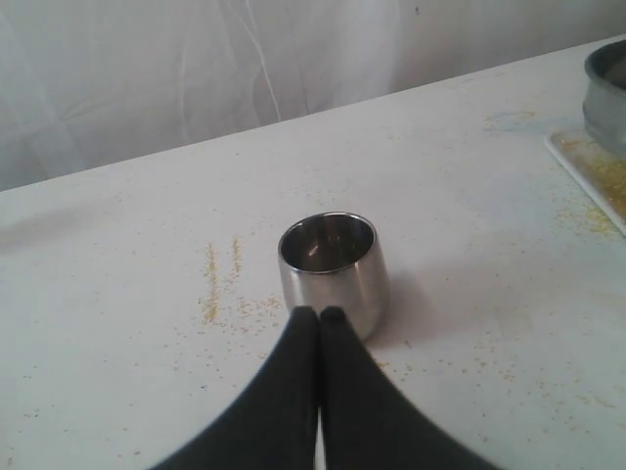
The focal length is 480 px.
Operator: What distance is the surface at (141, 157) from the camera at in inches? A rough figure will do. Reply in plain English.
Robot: The range from the camera to the surface at (141, 157) is 28 inches.
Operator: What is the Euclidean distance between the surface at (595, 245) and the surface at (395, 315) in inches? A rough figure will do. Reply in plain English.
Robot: In the real scene, the surface at (595, 245) and the surface at (395, 315) are separated by 7 inches, point to point.
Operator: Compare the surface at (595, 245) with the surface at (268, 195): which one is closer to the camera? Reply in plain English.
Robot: When the surface at (595, 245) and the surface at (268, 195) are compared by distance to the camera, the closer is the surface at (595, 245).
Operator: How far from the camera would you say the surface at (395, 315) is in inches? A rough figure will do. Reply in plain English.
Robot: The z-distance from the camera to the surface at (395, 315) is 14 inches.
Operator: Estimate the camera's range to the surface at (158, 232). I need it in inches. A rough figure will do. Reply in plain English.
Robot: Relative to the camera, the surface at (158, 232) sits at a depth of 20 inches.
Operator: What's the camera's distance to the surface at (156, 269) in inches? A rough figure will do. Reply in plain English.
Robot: In this image, the depth of the surface at (156, 269) is roughly 18 inches.
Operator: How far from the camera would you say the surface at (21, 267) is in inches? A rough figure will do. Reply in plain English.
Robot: The camera is separated from the surface at (21, 267) by 20 inches.
